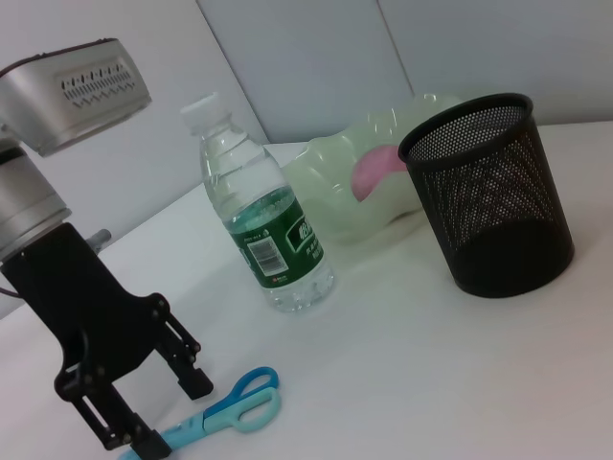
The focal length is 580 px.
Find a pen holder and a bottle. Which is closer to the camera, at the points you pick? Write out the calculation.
Pen holder: pixel (475, 160), depth ≈ 32.5 cm
Bottle: pixel (252, 196), depth ≈ 42.1 cm
Compare the depths: 32.5 < 42.1
Closer to the camera: pen holder
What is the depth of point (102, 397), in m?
0.338
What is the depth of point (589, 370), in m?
0.292
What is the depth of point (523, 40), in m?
0.536
